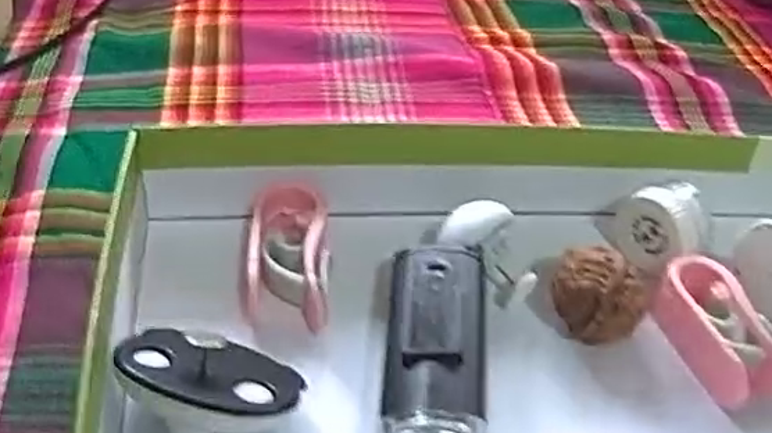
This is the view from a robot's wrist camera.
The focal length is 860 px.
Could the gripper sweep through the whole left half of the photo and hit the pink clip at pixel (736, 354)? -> No
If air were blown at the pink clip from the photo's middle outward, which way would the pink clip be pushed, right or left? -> Right
